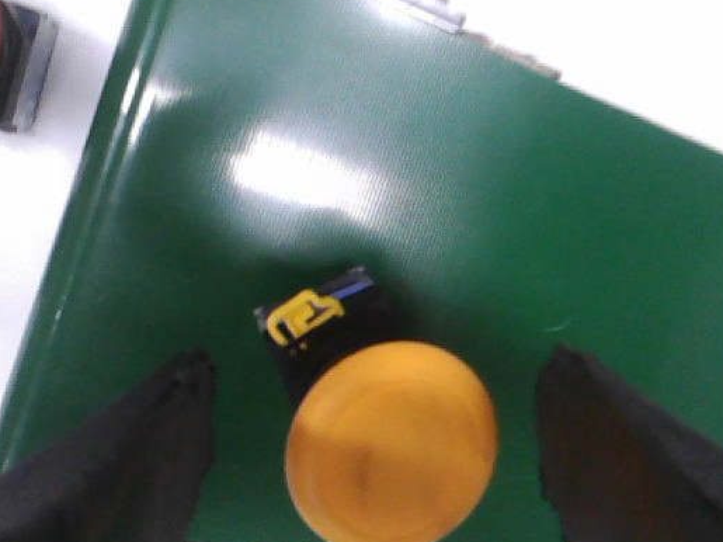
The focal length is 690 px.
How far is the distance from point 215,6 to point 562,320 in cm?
12.8

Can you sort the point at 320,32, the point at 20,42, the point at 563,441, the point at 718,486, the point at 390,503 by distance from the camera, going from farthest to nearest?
the point at 20,42 → the point at 320,32 → the point at 390,503 → the point at 563,441 → the point at 718,486

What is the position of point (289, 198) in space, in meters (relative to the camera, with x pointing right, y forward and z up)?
(-0.019, 0.179, 0.019)

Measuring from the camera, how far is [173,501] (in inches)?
4.15

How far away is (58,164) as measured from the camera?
228mm

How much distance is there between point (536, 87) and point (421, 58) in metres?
0.034

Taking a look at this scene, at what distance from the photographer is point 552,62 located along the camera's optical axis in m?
0.258

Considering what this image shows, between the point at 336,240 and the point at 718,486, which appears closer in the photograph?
the point at 718,486

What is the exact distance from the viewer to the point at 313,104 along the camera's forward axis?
175 mm

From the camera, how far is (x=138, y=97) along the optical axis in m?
0.167

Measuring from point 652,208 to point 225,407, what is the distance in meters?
0.134

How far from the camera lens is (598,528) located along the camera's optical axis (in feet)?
0.332

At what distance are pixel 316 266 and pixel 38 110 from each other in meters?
0.112

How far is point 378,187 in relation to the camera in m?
0.183

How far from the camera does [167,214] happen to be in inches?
6.80

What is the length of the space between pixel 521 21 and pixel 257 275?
146 millimetres

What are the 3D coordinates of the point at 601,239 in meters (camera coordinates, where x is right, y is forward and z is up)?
(0.070, 0.200, 0.009)

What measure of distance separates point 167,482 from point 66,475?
0.083 feet

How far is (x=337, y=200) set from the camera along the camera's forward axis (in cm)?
18.1

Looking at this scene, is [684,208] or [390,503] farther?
[684,208]

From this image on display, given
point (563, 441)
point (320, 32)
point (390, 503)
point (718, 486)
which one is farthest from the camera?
point (320, 32)

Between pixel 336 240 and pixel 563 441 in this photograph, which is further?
pixel 336 240

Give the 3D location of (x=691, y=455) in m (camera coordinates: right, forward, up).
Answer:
(0.039, 0.082, -0.022)
